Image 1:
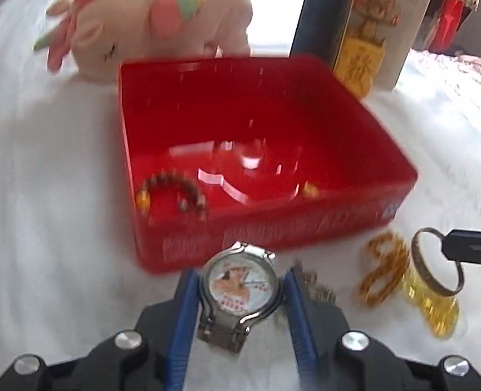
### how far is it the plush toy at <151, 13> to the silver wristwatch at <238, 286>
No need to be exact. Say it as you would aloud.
Thirty-eight centimetres

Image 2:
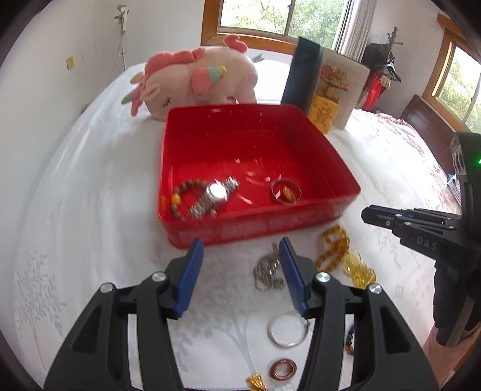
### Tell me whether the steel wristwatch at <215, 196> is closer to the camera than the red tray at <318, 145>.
Yes

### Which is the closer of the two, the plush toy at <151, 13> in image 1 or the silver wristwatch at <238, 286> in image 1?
The silver wristwatch

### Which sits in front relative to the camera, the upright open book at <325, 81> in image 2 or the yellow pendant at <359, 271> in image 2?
The yellow pendant

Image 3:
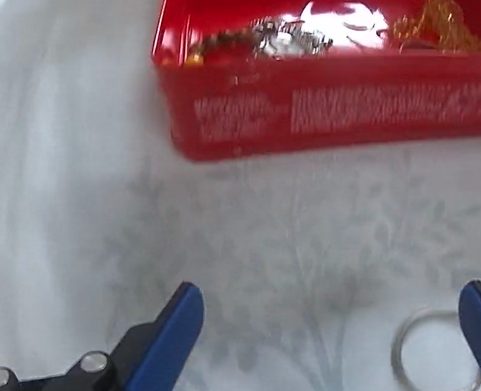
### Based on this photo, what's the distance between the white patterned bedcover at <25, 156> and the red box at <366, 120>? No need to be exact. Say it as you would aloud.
Twenty-one centimetres

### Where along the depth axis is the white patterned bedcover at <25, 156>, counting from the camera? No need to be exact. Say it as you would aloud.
Twenty-two centimetres

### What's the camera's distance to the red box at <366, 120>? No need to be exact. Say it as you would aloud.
Eighteen centimetres

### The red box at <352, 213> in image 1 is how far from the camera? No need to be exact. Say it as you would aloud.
Twenty-eight centimetres

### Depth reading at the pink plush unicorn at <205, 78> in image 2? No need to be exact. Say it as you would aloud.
Thirty centimetres

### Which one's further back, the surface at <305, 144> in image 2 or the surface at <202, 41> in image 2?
The surface at <202, 41> in image 2

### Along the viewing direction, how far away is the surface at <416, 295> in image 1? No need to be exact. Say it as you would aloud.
Twenty-eight centimetres

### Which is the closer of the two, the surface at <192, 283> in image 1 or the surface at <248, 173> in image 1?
The surface at <192, 283> in image 1

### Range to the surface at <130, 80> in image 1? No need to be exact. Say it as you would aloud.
Thirty-six centimetres

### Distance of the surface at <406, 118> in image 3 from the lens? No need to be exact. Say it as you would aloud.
Eighteen centimetres

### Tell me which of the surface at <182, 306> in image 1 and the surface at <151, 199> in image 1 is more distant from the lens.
The surface at <151, 199> in image 1

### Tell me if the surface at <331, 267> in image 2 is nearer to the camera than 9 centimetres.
No

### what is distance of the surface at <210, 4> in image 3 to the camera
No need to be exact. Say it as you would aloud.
Twenty-eight centimetres

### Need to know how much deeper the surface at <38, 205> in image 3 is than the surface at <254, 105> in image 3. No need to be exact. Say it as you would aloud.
Three centimetres

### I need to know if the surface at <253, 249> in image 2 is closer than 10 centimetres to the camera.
No

